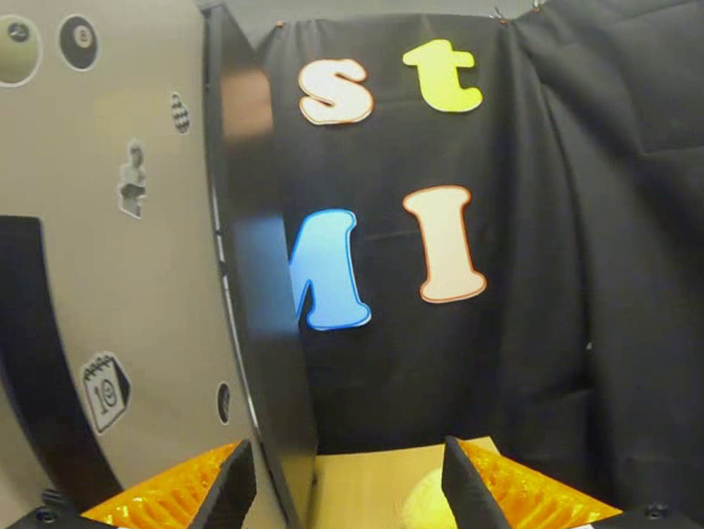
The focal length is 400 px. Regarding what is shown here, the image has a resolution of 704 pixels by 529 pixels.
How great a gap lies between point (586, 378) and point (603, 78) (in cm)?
78.3

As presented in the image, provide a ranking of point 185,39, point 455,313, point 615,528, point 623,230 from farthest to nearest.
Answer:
point 455,313, point 623,230, point 185,39, point 615,528

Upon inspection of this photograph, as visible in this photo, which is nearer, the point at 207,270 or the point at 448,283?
the point at 207,270

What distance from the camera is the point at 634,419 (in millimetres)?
564

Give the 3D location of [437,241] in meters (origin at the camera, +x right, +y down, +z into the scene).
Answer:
(0.199, -0.062, 0.877)

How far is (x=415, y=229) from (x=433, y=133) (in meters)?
0.286

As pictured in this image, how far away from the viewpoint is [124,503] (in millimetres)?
78

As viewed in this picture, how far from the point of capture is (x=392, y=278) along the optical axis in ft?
2.847

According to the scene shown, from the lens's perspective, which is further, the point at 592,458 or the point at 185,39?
the point at 592,458

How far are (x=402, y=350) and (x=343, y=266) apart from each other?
25.6 centimetres

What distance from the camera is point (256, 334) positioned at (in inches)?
16.28

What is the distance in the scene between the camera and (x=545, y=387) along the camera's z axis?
2.606ft

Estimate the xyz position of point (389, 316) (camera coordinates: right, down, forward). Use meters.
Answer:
(0.085, 0.133, 0.862)

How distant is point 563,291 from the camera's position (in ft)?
2.611

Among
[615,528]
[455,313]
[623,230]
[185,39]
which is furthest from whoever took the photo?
[455,313]

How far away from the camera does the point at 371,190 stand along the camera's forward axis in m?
0.879

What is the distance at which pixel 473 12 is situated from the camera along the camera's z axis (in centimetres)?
93.5

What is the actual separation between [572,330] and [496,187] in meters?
0.429

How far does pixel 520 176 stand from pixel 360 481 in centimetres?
84.5

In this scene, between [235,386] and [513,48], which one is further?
[513,48]

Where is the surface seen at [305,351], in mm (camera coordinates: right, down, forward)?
(-105, 220, 836)

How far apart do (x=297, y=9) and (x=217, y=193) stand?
3.258 ft

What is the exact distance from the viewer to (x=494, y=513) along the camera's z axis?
0.263 feet
